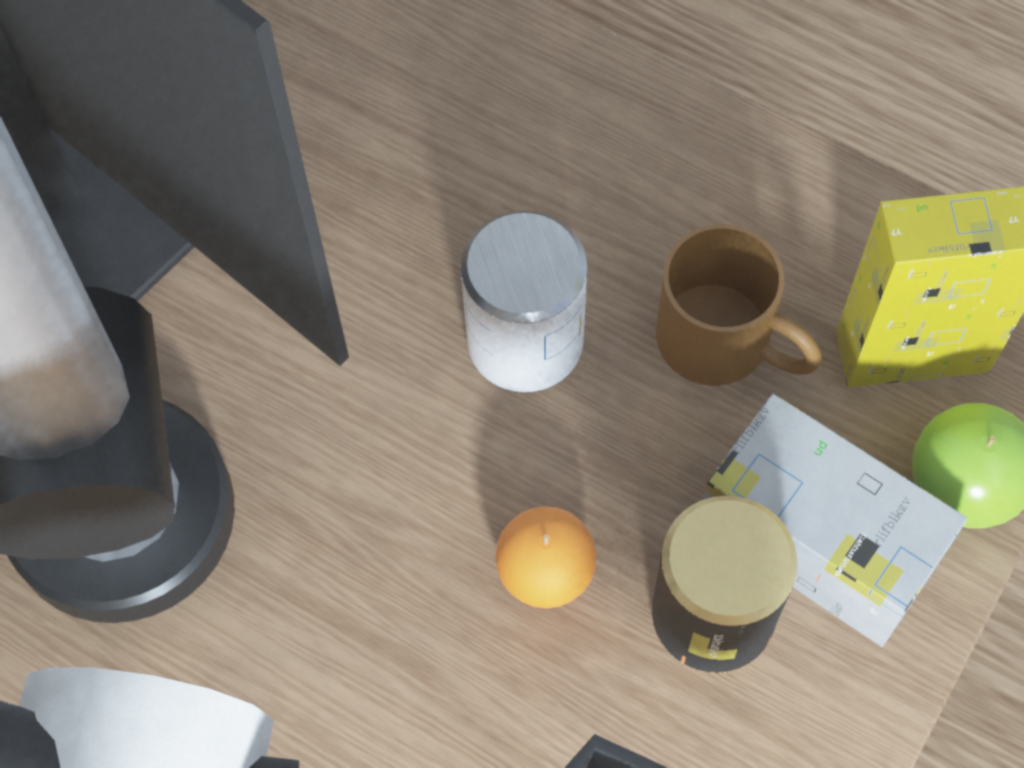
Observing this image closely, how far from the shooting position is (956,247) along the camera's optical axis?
99.5cm

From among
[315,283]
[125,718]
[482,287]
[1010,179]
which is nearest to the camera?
[125,718]

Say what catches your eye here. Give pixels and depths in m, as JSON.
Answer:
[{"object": "box", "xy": [935, 288], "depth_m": 1.027}]

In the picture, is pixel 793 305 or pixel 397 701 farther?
pixel 793 305

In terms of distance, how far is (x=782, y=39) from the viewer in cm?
213.8

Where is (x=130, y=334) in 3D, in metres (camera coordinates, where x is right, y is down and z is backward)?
(-0.205, -0.027, -0.978)

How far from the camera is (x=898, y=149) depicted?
2076mm

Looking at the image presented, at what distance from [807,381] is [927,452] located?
0.105 metres

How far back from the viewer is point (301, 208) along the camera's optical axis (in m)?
0.891

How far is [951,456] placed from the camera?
3.482 ft

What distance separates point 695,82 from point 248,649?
0.486m

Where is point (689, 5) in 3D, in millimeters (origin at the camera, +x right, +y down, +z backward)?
(211, -449, -2159)

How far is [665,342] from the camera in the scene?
1137 millimetres

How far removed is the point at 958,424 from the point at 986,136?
109.4 centimetres

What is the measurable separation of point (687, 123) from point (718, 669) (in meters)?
0.380

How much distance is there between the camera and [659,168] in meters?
1.214

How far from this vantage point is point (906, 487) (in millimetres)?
1043

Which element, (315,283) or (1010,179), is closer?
(315,283)
